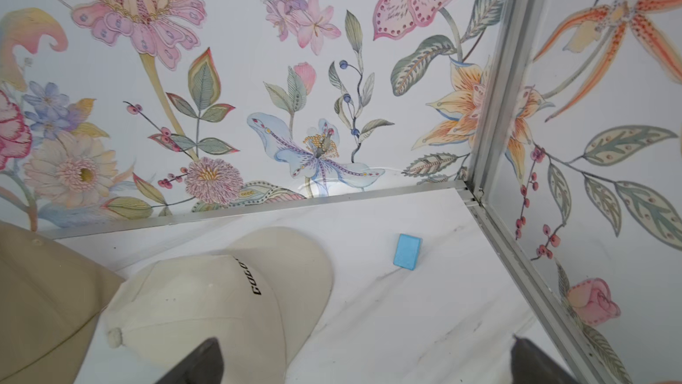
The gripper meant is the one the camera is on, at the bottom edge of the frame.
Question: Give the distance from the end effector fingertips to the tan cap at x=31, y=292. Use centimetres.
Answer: approximately 41.0 centimeters

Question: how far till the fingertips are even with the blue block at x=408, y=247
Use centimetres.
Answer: approximately 25.8 centimeters

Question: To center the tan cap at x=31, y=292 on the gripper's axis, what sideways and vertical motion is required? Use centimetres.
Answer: left: 34.9 centimeters and down: 13.9 centimeters

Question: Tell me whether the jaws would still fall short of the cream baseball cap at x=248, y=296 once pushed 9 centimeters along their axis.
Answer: yes

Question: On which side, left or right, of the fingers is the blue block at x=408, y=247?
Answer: right

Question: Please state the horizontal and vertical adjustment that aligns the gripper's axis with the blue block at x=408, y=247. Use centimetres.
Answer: right: 5.5 centimeters and down: 15.1 centimeters

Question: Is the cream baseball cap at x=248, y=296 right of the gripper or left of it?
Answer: left

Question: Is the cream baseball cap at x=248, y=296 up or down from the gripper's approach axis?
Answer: down

